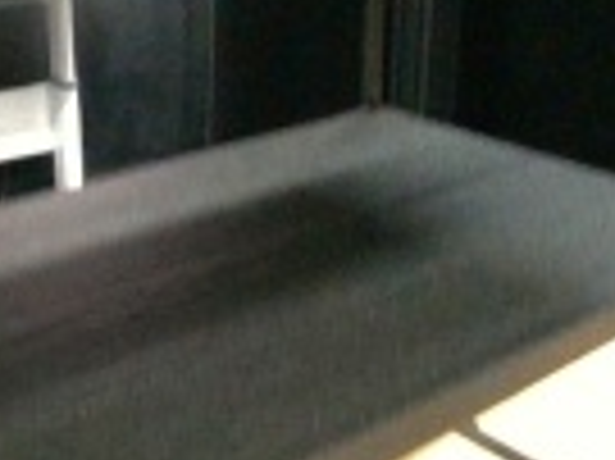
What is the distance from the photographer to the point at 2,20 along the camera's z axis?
194.6 cm

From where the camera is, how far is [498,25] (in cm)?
149.6

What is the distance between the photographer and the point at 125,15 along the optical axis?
85.62 inches

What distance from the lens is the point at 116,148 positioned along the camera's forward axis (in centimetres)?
227.1

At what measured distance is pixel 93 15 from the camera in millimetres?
2133

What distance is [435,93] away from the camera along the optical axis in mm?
1555
